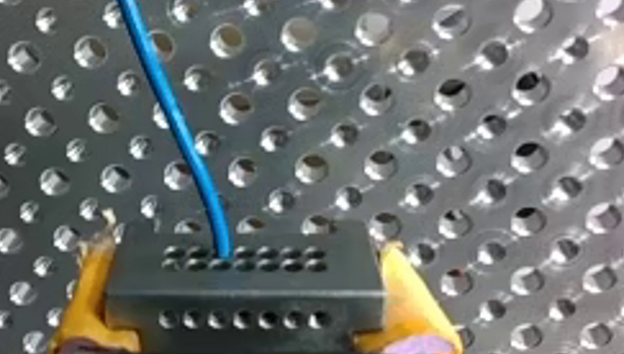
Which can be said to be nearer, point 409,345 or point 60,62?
point 409,345

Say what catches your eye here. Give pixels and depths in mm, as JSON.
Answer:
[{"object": "connector", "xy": [245, 286], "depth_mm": 113}]

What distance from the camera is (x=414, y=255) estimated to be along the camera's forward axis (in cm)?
23.9

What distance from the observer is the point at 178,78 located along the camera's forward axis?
218 millimetres

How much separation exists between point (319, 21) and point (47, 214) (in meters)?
0.105

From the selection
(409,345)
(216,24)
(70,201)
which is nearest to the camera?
(409,345)

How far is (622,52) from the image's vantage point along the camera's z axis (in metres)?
0.211

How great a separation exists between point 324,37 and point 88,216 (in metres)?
0.094

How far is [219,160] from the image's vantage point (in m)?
0.228

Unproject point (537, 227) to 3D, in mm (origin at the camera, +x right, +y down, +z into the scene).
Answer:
(65, 15, 234)

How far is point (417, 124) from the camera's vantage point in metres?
0.225

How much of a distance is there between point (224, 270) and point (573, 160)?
0.450ft

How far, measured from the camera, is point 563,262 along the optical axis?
0.238 m

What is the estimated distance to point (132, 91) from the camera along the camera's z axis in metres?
0.222

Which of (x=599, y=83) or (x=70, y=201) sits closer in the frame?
(x=599, y=83)

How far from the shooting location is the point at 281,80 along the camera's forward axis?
0.712 ft

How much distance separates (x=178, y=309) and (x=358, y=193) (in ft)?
0.411

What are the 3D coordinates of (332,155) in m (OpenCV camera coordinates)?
(0.006, -0.006, 0.226)
